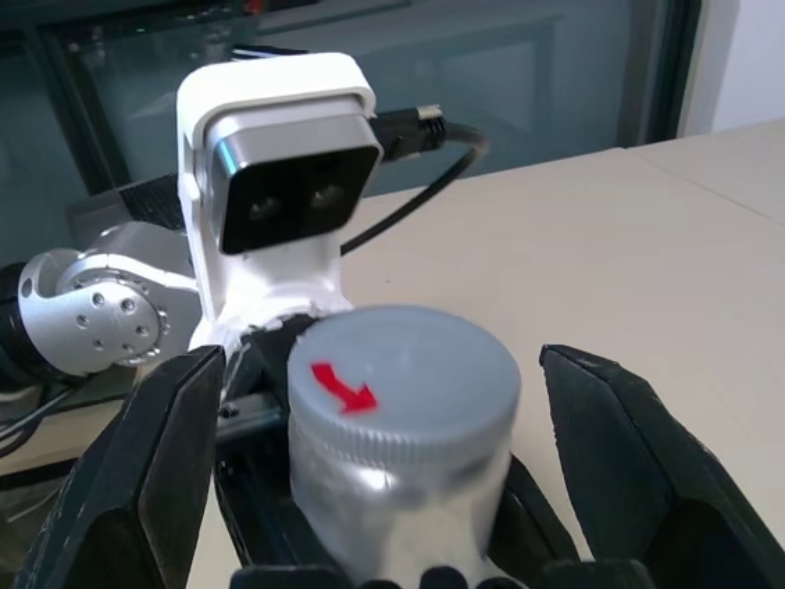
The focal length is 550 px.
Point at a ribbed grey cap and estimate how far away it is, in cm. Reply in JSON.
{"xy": [435, 403], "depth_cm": 10.6}
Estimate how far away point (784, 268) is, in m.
0.44
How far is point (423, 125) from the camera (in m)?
0.17
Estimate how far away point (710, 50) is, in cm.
135.1
